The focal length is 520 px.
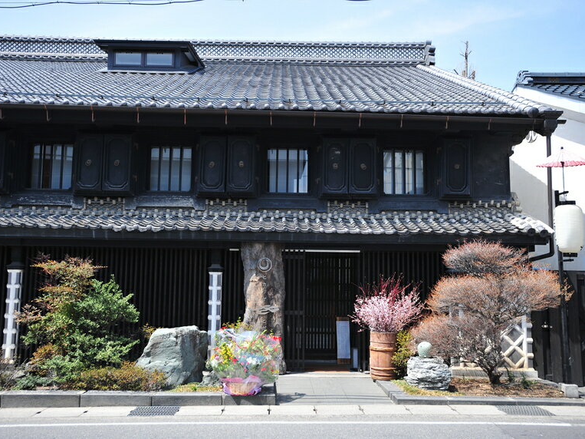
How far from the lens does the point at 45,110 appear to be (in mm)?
12075

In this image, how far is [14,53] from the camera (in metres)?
20.5

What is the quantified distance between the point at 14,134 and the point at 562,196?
50.2 ft

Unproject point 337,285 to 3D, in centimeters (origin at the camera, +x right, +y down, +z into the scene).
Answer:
(118, 171, 1350)

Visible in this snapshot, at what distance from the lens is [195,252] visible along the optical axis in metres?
12.5

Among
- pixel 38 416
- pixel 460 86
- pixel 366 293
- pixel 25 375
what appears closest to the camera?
pixel 38 416

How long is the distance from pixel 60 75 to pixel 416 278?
13215mm

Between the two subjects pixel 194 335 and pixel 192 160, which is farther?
pixel 192 160

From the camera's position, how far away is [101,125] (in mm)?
12763

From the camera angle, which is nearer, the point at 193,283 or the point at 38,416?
the point at 38,416

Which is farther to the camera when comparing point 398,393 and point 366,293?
point 366,293

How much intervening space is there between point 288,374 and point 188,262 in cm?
354

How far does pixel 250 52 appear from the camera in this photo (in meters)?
20.9

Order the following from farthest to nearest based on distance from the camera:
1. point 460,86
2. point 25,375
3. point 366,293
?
point 460,86 → point 366,293 → point 25,375

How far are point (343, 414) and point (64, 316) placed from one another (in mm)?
5795

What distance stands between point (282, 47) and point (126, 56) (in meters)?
6.29

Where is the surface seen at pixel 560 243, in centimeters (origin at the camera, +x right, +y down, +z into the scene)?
(563, 51, 1093)

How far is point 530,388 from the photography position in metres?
10.1

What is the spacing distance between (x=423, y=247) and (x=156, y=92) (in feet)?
26.3

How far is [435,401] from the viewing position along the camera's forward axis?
9.16m

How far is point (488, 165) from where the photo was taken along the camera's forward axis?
13.4 m

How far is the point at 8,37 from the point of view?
20.6 m

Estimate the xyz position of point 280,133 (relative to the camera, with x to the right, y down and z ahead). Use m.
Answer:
(-0.29, -2.19, 13.14)
